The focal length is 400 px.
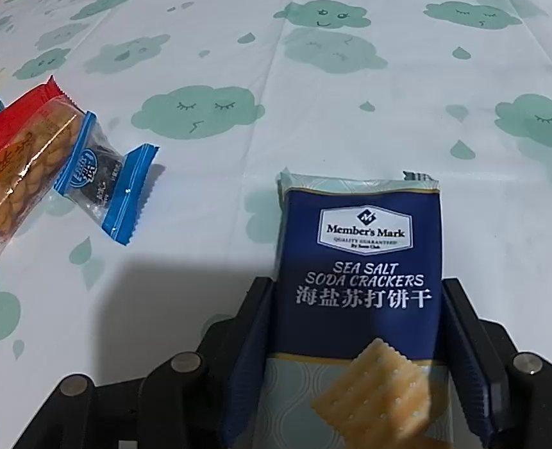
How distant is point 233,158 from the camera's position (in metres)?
0.17

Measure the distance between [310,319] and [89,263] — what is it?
3.87 inches

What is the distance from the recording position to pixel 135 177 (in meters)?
0.15

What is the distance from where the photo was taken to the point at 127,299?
0.14 metres

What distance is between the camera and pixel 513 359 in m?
0.07

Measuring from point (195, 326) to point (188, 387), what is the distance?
0.182 feet

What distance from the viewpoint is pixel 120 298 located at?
140 mm

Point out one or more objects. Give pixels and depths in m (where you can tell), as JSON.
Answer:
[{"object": "clear biscuit packet", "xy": [20, 181]}, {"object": "blue-ended sweet", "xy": [104, 181], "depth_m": 0.158}]

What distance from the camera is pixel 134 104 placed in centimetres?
20.8

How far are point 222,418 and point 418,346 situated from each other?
0.05 metres

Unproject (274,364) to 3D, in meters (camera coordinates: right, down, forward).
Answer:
(-0.002, 0.038, 0.102)

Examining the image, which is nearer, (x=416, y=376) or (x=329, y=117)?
(x=416, y=376)

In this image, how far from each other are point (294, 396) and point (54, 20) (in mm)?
421

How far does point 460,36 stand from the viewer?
0.21m

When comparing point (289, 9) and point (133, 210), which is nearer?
point (133, 210)

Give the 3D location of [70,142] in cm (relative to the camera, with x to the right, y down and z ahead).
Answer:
(-10.7, -3.8, 17.9)

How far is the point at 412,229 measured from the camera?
0.12 m
